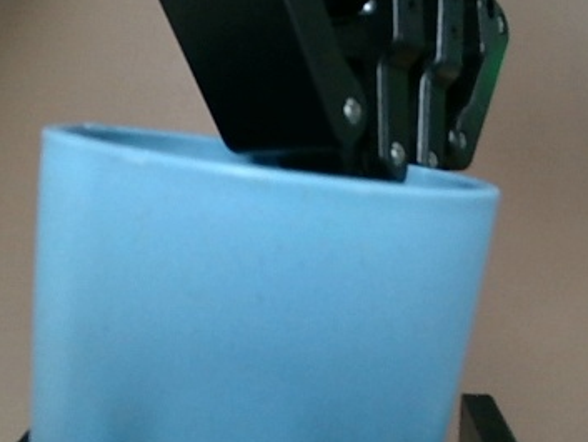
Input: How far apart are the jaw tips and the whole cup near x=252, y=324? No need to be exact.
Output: I estimate 0.08 m.
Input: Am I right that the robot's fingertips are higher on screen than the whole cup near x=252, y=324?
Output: No.
